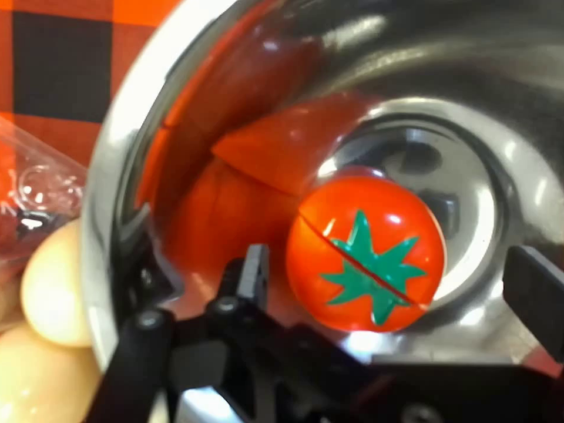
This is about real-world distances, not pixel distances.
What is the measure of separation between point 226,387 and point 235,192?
7.5 cm

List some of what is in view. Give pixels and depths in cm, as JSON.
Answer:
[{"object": "toy tomato", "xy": [364, 253], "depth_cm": 14.1}, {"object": "silver metal bowl", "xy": [114, 141], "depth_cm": 11.5}]

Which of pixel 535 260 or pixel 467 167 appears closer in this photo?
pixel 535 260

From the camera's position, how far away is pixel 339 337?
0.18 meters

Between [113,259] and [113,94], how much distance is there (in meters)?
0.09

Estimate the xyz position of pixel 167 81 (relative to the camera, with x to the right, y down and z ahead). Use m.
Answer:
(-0.029, -0.033, 0.112)

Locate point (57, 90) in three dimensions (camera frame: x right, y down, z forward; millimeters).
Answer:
(-94, -50, 186)

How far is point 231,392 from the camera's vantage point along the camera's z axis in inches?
4.51

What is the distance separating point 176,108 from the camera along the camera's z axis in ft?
0.40

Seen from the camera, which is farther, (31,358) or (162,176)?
(31,358)

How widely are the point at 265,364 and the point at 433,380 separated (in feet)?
0.12

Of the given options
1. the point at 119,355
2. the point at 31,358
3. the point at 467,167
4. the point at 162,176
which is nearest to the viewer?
the point at 119,355

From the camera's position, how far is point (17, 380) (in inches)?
6.00

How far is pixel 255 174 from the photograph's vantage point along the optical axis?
16.9 centimetres

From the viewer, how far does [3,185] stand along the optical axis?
0.19 metres

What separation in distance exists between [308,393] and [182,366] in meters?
0.04

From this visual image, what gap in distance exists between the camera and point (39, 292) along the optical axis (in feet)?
0.47

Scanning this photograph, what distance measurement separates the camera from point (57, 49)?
0.18m
